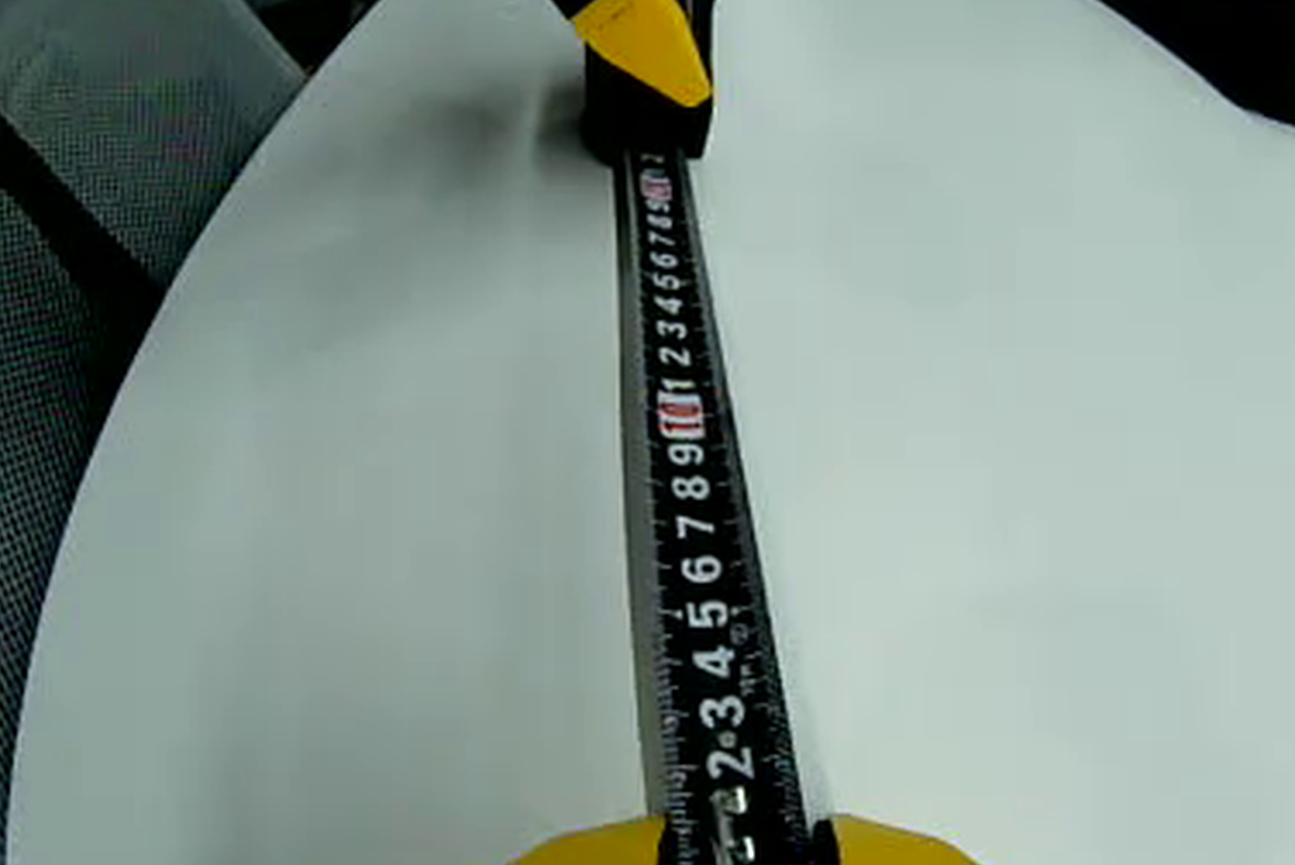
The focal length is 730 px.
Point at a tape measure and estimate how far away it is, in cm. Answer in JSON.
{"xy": [735, 815], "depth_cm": 11.5}
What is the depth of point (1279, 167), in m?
0.302
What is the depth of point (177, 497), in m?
0.162
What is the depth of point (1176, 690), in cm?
14.4
